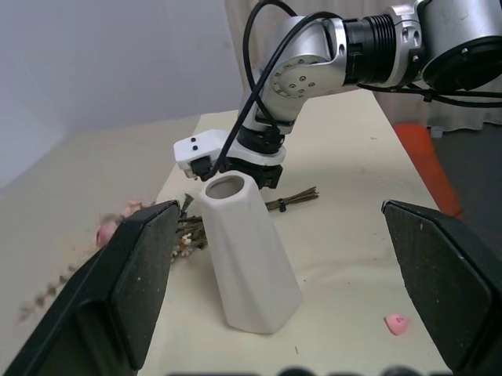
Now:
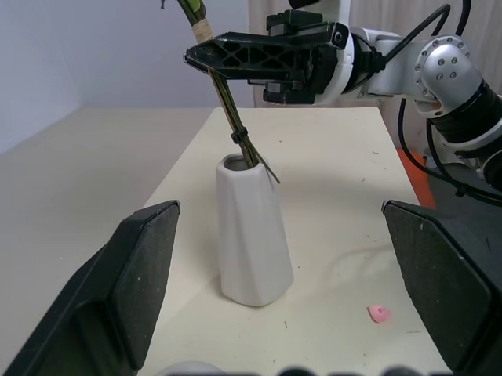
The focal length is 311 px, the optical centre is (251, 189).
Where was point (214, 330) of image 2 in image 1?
[223, 366]
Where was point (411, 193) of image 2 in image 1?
[417, 179]
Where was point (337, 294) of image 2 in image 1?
[350, 307]
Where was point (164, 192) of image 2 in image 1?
hidden
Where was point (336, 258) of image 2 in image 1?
[344, 265]
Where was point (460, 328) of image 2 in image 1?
on the gripper
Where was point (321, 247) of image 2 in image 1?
[327, 255]
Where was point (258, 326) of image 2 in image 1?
[269, 354]
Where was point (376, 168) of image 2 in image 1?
[377, 157]
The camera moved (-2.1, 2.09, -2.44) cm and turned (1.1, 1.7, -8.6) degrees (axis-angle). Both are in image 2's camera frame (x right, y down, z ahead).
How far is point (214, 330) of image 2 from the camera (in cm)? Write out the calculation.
Match in image 1: (223, 366)
Lens distortion: small
With the camera's turn undone = (223, 366) rotated by (-1.1, -1.7, 8.6) degrees = (186, 368)
Disparity in y = 368 − 330 = 38 px
Pixels from centre = 368 − 189 = 179 px
Depth = (focal length × move down − pixels from centre × move ahead) ÷ disparity = (311 × 2.09 − 179 × (-2.44)) ÷ 38 = (649.99 − (-436.76)) ÷ 38 = 1086.75 ÷ 38 = 28.6 cm
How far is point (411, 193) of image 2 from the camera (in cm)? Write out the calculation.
Match in image 1: (417, 179)
Lens distortion: small
With the camera's turn undone = (417, 179) rotated by (-1.1, -1.7, 8.6) degrees = (405, 209)
Disparity in y = 209 − 193 = 16 px
Pixels from centre = 209 − 189 = 20 px
Depth = (focal length × move down − pixels from centre × move ahead) ÷ disparity = (311 × 2.09 − 20 × (-2.44)) ÷ 16 = (649.99 − (-48.8)) ÷ 16 = 698.79 ÷ 16 = 43.7 cm
